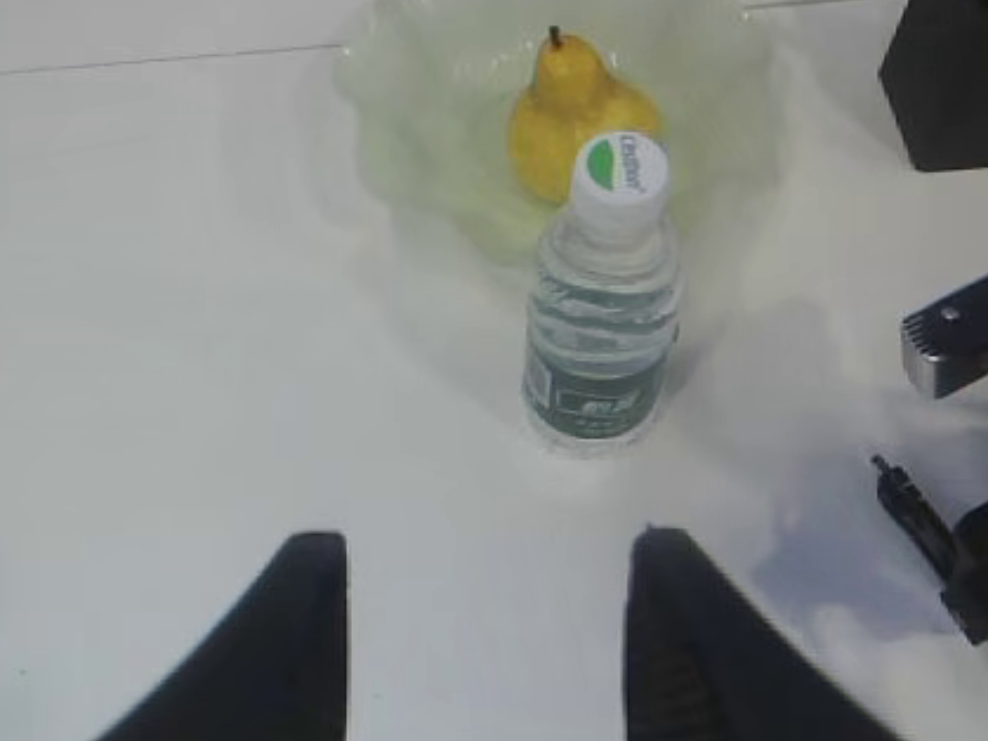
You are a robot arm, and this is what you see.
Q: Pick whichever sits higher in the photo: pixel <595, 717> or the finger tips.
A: In the photo, the finger tips appear higher than pixel <595, 717>.
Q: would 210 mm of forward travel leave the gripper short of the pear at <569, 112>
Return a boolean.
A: True
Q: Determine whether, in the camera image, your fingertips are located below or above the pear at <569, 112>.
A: The fingertips appear below the pear at <569, 112> in the camera image.
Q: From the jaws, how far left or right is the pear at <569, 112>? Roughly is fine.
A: Best guess: 44 mm to the right.
